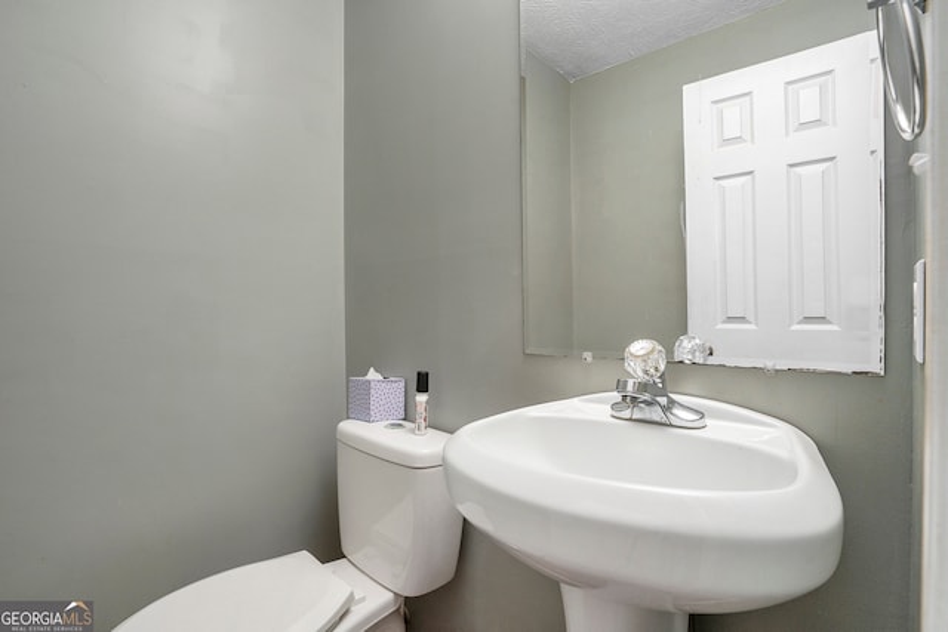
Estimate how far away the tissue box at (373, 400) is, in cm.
126.7
